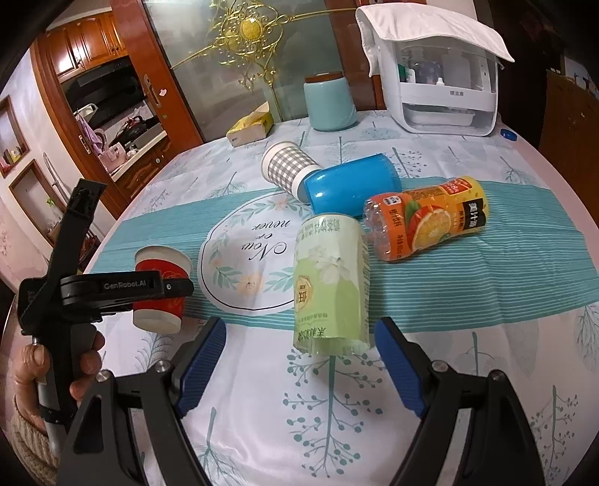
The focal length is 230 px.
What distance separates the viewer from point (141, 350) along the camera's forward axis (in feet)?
0.718

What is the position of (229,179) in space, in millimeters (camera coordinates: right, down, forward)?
(-140, -156, 421)

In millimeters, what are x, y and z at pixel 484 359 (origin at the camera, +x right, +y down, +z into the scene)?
(155, 85, 131)

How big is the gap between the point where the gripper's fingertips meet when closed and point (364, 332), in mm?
45

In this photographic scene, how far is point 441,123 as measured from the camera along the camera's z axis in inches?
13.81

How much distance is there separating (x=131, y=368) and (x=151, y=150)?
1.672m

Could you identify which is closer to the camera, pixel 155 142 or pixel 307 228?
pixel 307 228

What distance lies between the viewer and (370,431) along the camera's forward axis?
0.128 m

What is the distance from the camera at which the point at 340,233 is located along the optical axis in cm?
17.3

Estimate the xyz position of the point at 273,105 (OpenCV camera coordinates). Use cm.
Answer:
(-8.2, -47.0, 58.9)

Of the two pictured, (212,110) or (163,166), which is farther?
(163,166)

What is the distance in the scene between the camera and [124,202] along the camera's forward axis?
1055 millimetres

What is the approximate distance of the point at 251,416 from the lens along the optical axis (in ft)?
0.508

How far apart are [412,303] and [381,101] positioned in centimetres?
60.2

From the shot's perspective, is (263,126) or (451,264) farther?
(263,126)

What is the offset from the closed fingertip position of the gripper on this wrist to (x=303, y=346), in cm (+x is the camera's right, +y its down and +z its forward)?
(0.1, 2.8, 2.7)

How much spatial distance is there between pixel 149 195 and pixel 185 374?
2.080 ft

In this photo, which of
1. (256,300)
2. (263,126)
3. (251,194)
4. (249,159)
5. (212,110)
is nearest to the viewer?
(256,300)

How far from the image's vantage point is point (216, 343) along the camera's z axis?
0.103 meters

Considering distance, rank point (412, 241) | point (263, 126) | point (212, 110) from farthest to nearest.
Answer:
point (212, 110), point (263, 126), point (412, 241)

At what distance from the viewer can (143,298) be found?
0.453ft

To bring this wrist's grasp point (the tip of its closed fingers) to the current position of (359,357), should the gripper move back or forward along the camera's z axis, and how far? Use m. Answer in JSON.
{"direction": "forward", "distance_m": 0.040}

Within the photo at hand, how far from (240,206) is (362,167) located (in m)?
0.199

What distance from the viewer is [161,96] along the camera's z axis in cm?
53.8

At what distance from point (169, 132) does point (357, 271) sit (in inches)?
34.98

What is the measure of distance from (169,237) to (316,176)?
0.274 meters

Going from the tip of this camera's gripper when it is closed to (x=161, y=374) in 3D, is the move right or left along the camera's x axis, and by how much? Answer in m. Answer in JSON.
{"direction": "left", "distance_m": 0.054}
